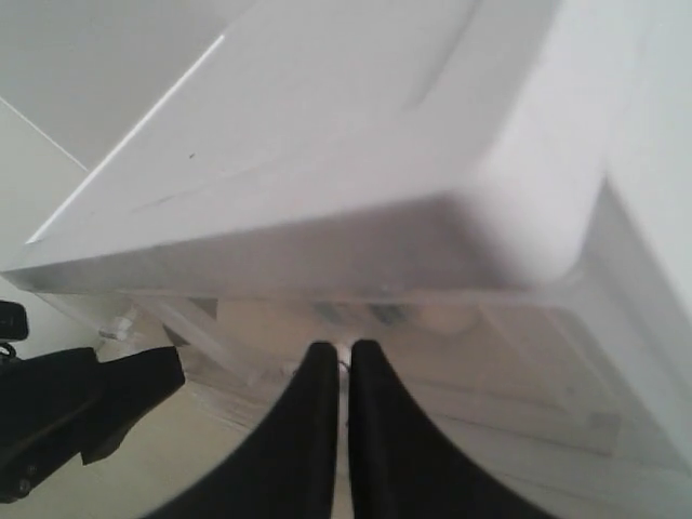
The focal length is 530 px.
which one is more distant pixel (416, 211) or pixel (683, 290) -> Pixel (683, 290).
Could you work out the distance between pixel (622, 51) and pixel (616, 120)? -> 12 mm.
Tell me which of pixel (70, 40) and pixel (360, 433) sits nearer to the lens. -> Pixel (360, 433).
